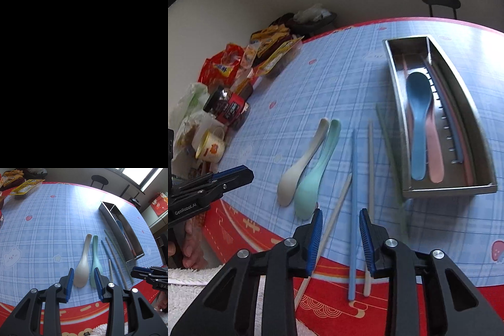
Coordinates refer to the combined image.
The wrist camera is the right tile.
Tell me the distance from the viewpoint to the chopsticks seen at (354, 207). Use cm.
18.2
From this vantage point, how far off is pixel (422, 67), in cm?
20.6
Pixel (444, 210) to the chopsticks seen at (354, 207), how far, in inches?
4.1
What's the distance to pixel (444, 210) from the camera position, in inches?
5.4
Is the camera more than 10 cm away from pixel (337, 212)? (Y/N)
Y.
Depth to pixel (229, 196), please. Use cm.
32.4
